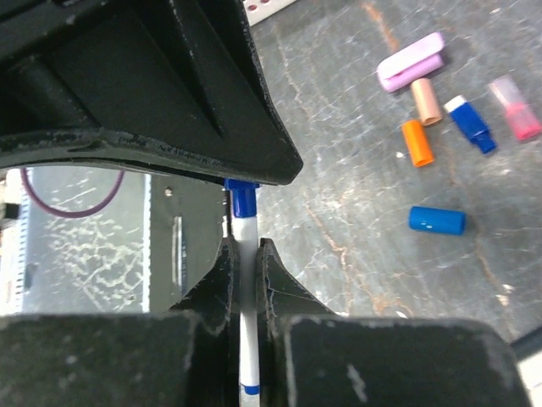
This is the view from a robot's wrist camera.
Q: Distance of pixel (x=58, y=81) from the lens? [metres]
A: 0.074 m
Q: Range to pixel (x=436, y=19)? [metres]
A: 0.261 m
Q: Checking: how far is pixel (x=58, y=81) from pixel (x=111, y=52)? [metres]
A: 0.018 m
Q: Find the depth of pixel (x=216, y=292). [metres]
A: 0.089 m
